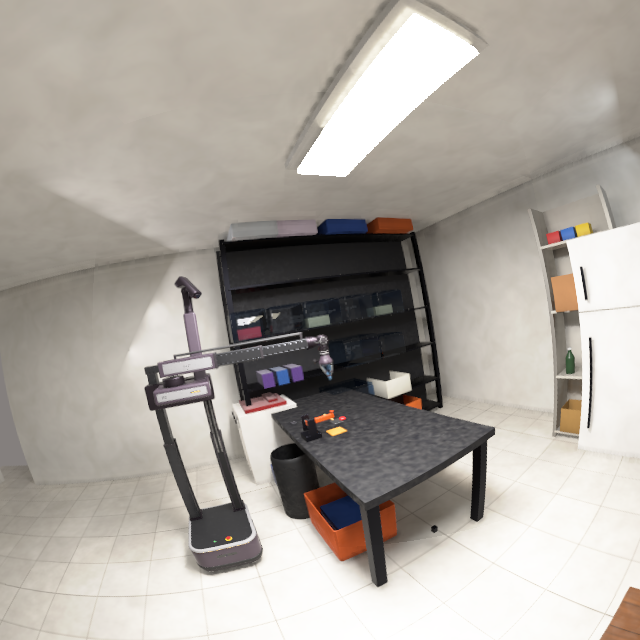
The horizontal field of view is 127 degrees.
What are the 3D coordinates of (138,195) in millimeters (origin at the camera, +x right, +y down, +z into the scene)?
(-1341, -920, 1712)

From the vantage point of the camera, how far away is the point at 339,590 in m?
1.155

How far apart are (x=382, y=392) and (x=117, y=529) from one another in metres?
3.307

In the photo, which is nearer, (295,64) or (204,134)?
(295,64)

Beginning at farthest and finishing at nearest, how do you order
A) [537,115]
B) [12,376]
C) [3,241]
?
1. [12,376]
2. [3,241]
3. [537,115]

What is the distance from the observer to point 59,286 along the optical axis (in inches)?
101.81

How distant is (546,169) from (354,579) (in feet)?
12.750

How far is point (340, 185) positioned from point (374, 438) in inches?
80.91

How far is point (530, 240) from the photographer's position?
2595 mm

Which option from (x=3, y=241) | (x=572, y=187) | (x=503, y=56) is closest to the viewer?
(x=503, y=56)

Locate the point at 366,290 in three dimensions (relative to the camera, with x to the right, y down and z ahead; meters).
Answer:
(0.622, -0.395, 3.828)

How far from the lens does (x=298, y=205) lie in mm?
2667

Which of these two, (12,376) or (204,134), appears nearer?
(204,134)

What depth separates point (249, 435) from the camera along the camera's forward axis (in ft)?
8.627

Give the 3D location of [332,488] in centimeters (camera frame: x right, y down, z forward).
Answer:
(9.7, 131.1, 199.3)

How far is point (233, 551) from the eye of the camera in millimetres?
1388

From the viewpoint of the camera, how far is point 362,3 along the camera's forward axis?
60.7cm

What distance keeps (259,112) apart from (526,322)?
11.111 ft

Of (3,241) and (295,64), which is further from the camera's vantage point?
(3,241)

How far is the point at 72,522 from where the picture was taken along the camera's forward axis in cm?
160.9

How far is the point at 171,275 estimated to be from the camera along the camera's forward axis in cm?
319.6

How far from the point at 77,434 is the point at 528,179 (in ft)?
20.172

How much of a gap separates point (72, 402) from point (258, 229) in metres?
3.136
